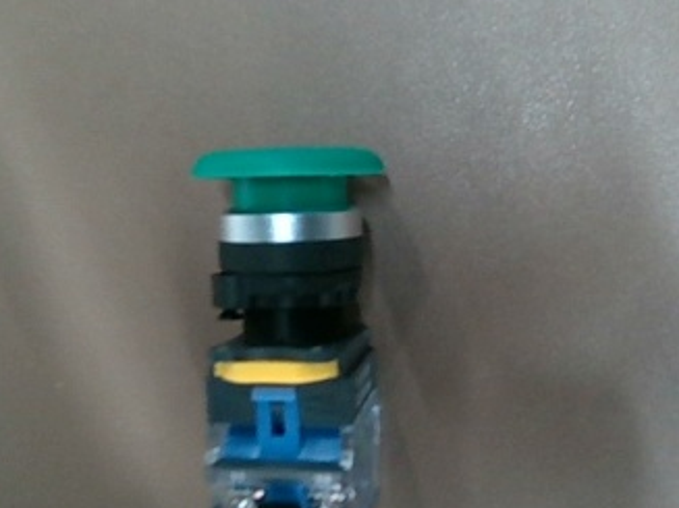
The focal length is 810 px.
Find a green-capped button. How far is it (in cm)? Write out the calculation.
Pixel: (275, 181)
Edges: (288, 148), (288, 210)
Span in pixels = 210 − 148 = 62 px
True span ≈ 1.2 cm
Depth = focal length × true span / span in pixels = 810 × 1.2 / 62 = 15.7 cm
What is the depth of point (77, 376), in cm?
19.5
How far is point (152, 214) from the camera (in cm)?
18.6
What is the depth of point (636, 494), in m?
0.176
